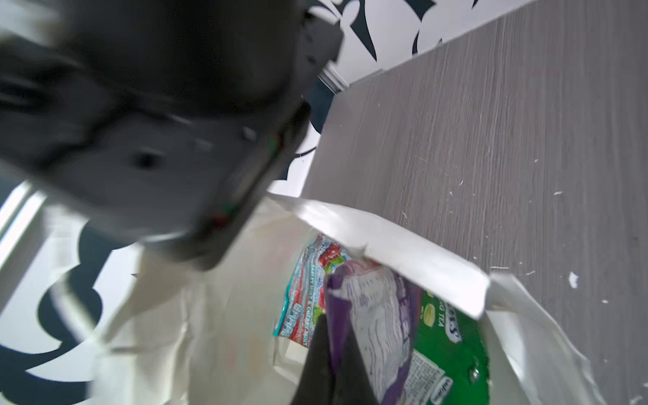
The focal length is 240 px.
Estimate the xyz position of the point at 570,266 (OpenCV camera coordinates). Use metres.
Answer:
(0.228, 0.055, 0.217)

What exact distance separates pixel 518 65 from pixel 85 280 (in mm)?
733

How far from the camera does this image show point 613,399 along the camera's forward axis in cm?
17.8

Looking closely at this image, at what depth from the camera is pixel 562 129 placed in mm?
256

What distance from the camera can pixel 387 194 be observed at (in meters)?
0.406

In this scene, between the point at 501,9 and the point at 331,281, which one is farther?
the point at 501,9

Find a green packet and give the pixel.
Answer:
(452, 361)

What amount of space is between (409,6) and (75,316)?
792 mm

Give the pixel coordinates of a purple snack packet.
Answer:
(377,321)

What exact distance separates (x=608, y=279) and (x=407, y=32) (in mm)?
530

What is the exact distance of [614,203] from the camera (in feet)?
0.685

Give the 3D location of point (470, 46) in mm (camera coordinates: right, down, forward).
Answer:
(251, -251, 393)

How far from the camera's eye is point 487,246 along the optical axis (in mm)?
271

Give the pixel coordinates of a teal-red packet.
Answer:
(310, 284)

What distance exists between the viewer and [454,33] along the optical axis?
484 millimetres

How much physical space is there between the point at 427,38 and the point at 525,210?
437mm

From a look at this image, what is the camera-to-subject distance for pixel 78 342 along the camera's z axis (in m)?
0.412

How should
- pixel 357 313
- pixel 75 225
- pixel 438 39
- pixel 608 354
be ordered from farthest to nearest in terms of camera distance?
1. pixel 438 39
2. pixel 75 225
3. pixel 608 354
4. pixel 357 313

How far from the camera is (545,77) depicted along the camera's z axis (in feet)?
0.945

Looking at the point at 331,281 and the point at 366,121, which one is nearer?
the point at 331,281
